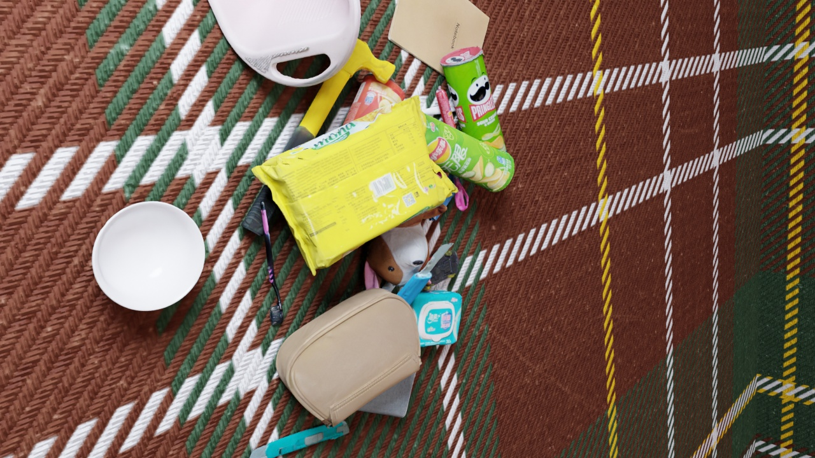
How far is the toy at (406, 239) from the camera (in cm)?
88.7
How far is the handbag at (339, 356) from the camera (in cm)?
84.1
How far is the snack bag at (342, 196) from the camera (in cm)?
76.1
